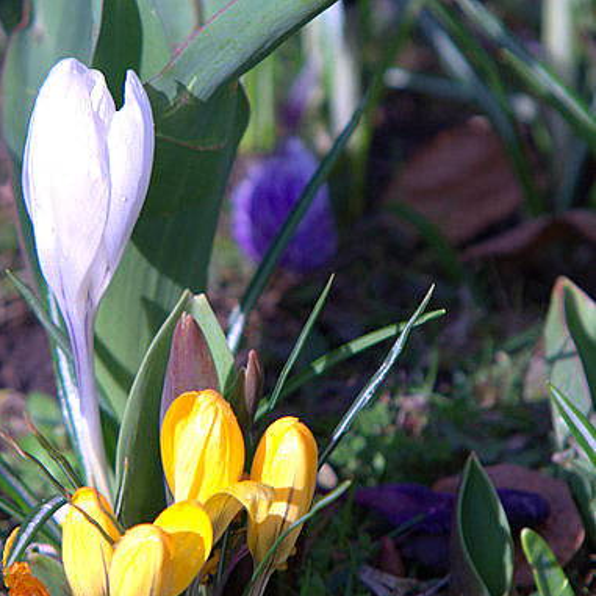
The white crocus flower located at (86,210) sits 0.314 metres from the camera.
The estimated depth of the white petal located at (69,175) from the camera is 0.311 metres.
Looking through the camera, the green leaf located at (168,233) is about 0.360 metres away.
In this image, the depth of the point at (240,46) is roughly 0.325 metres.
Of the point at (0,333) and the point at (186,441), the one in front from the camera's view is the point at (186,441).
